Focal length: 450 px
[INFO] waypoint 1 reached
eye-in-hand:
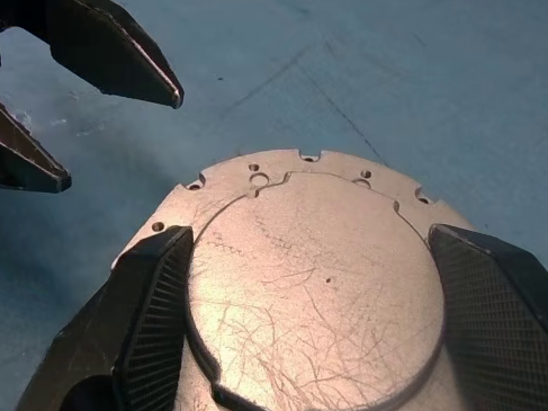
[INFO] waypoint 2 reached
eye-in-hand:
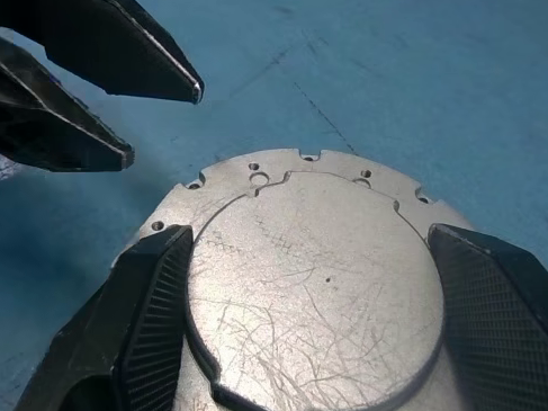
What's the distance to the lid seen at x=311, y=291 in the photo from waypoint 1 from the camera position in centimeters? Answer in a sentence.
From the look of it, the lid seen at x=311, y=291 in the photo from waypoint 1 is 9.5 centimeters from the camera.
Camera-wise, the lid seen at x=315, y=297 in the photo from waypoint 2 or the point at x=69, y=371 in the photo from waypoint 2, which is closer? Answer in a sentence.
Of the lid seen at x=315, y=297 in the photo from waypoint 2 and the point at x=69, y=371 in the photo from waypoint 2, the shallower in depth is the point at x=69, y=371 in the photo from waypoint 2.
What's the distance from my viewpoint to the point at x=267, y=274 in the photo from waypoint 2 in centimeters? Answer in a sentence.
In camera coordinates, the point at x=267, y=274 in the photo from waypoint 2 has a depth of 9.8 centimeters.
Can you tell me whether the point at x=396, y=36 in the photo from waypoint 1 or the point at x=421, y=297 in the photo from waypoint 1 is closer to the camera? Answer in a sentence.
Of the point at x=396, y=36 in the photo from waypoint 1 and the point at x=421, y=297 in the photo from waypoint 1, the one in front from the camera's view is the point at x=421, y=297 in the photo from waypoint 1.
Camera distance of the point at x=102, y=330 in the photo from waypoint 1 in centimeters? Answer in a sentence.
Relative to the camera, the point at x=102, y=330 in the photo from waypoint 1 sits at a depth of 6.6 centimeters.
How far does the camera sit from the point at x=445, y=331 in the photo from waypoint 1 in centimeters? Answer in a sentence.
The range from the camera to the point at x=445, y=331 in the photo from waypoint 1 is 9.3 centimeters.
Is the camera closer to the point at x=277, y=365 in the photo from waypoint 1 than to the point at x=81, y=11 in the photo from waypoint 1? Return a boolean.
true
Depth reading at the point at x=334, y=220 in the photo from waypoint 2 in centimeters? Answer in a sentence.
In camera coordinates, the point at x=334, y=220 in the photo from waypoint 2 has a depth of 10.8 centimeters.
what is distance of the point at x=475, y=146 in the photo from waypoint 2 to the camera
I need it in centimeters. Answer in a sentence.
The distance between the lens and the point at x=475, y=146 in the photo from waypoint 2 is 19.8 centimeters.
